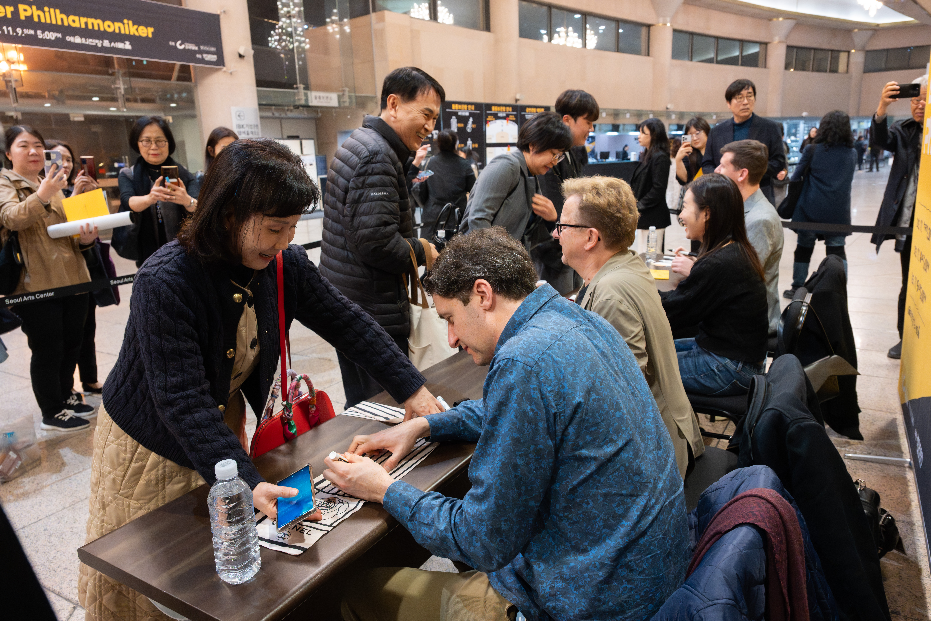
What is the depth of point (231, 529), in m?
0.90
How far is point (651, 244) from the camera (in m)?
3.52
